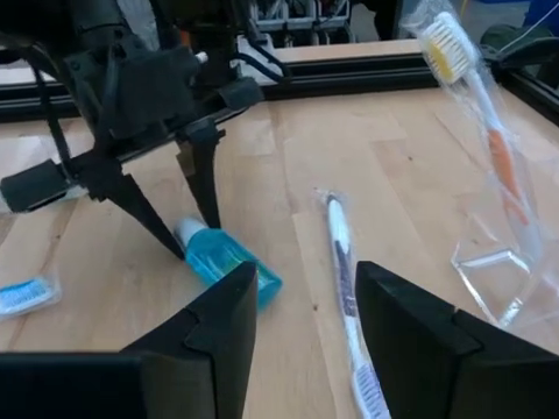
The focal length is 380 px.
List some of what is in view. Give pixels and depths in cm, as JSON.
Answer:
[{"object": "orange handle", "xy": [504, 165], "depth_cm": 19.8}]

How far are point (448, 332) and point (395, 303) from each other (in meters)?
0.015

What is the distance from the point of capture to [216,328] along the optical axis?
0.065m

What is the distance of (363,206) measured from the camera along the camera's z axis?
31.6 centimetres

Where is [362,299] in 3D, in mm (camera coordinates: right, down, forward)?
(22, 24, 99)

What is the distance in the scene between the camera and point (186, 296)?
251mm

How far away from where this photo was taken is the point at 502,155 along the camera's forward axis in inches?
7.77

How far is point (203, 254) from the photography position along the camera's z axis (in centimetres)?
25.4

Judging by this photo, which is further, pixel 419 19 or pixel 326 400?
pixel 326 400

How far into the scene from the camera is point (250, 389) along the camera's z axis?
20.5cm

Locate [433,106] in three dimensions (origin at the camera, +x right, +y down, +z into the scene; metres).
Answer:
(0.181, -0.121, 0.446)

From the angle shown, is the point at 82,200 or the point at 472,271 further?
the point at 82,200

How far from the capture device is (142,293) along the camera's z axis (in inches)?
9.98

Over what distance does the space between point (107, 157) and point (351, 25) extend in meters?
2.102

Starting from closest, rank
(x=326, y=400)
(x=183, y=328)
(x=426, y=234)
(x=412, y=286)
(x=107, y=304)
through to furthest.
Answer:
1. (x=183, y=328)
2. (x=412, y=286)
3. (x=326, y=400)
4. (x=107, y=304)
5. (x=426, y=234)

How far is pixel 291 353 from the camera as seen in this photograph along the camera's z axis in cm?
22.0

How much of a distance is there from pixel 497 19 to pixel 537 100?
347.6 centimetres
